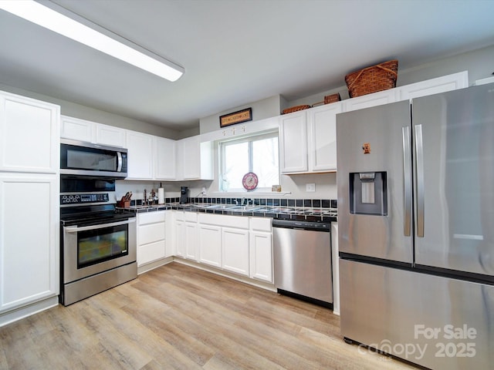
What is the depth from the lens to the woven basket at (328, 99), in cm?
226.9
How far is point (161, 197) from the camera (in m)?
3.691
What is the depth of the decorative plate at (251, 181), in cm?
317.2
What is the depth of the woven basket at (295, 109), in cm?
253.1
